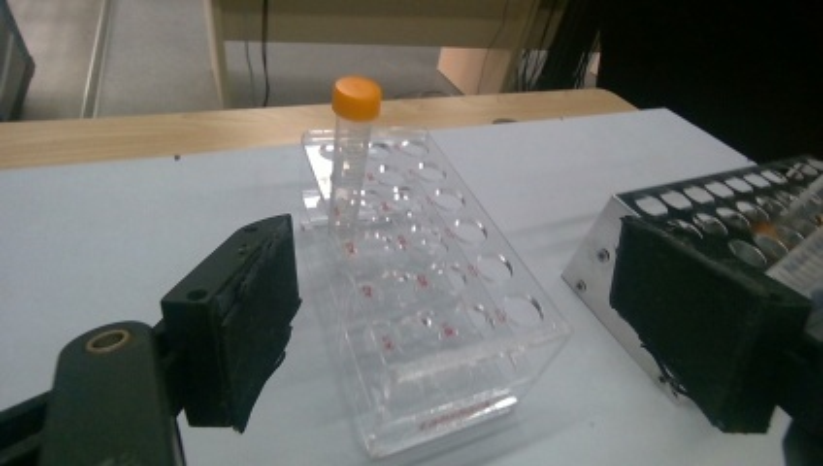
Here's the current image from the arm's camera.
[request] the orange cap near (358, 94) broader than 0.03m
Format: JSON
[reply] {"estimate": false}
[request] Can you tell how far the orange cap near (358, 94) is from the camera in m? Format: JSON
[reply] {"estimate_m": 0.178}
